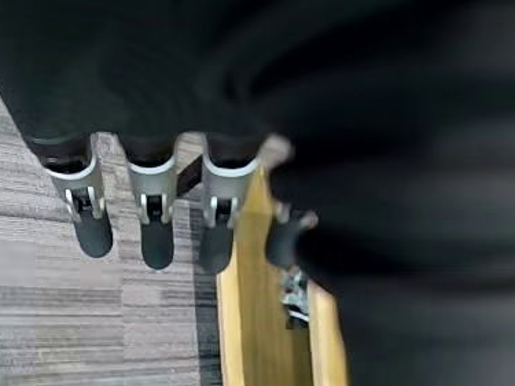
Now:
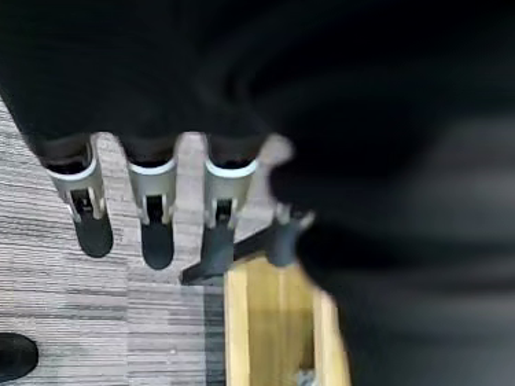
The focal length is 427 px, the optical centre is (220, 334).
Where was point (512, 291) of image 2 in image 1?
on the gripper
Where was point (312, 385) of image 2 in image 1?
[296, 282]
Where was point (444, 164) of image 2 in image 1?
on the gripper
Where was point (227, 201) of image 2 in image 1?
on the gripper
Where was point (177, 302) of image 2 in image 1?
hidden
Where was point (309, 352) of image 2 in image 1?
hidden
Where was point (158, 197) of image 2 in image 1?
on the gripper
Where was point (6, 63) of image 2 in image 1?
on the gripper
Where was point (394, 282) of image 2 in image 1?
on the gripper
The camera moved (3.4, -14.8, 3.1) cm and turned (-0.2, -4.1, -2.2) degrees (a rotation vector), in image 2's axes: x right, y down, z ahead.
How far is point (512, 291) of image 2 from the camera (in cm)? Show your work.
Match in image 1: it moves with the camera, so can't triangulate
Estimated depth ≈ 4.8 cm
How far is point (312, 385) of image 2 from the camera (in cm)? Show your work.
Match in image 1: (296, 282)
Lens distortion: small
Without the rotation = (296, 282) rotated by (0.2, 4.1, 2.2) degrees = (330, 283)
Shift in y = 283 - 385 = -102 px
Pixels from centre = 283 - 334 = -51 px
Depth = (focal length · move down - pixels from centre · move ahead) / shift = (427 · (-14.8) - (-51) · 3.1) / (-102) = (-6319.6 - (-158.1)) / (-102) = -6161.5 / (-102) = 60.4 cm
